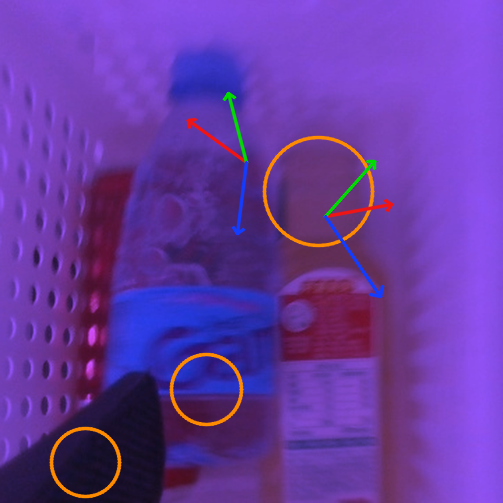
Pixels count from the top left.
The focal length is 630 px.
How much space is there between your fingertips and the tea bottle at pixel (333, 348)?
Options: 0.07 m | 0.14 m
0.14 m
